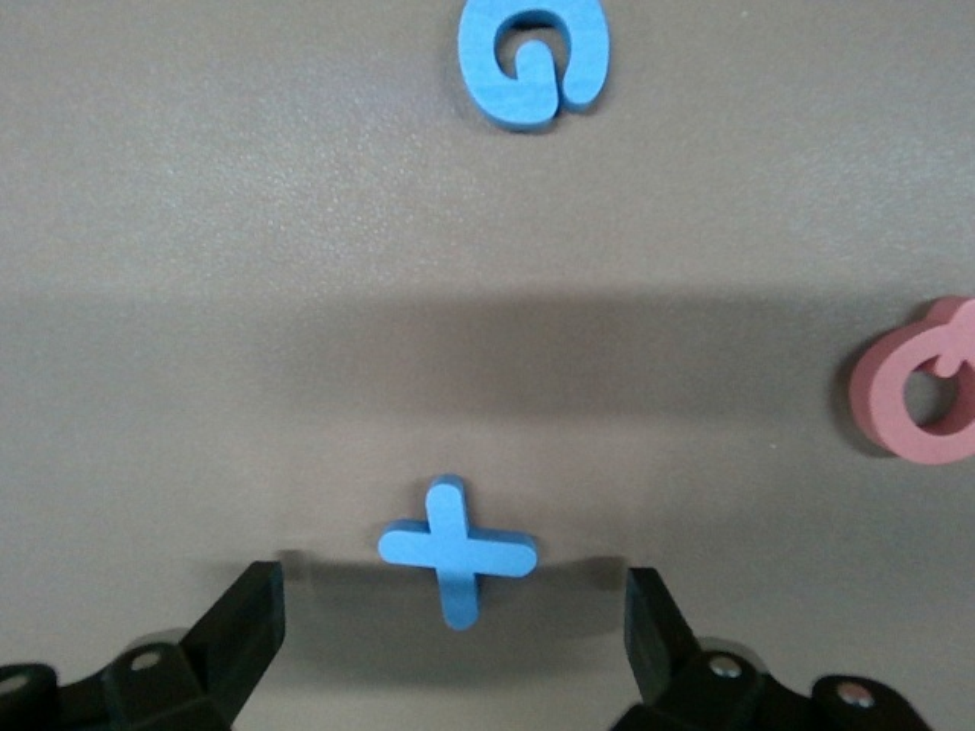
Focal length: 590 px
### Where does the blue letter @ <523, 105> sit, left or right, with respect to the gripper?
right

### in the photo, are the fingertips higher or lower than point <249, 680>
higher

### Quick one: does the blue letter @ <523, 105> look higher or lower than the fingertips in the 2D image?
higher

